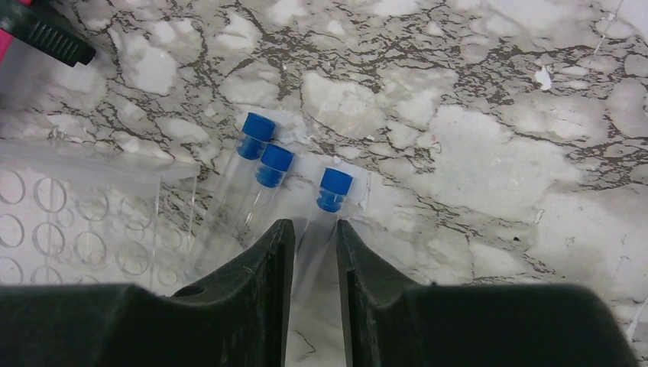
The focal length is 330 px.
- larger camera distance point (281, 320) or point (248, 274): point (281, 320)
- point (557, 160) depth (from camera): 13.8 centimetres
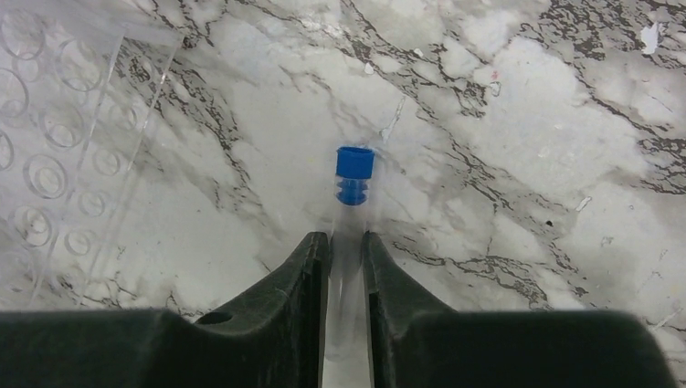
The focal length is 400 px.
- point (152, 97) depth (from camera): 15.0 centimetres
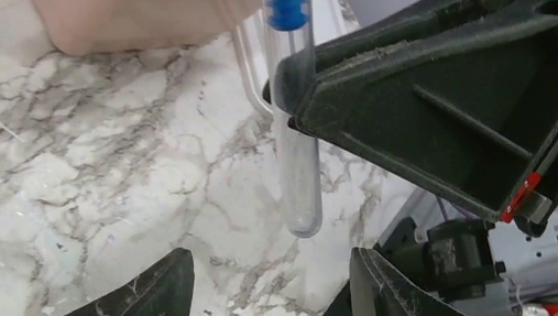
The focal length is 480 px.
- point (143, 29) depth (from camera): 39.8 centimetres
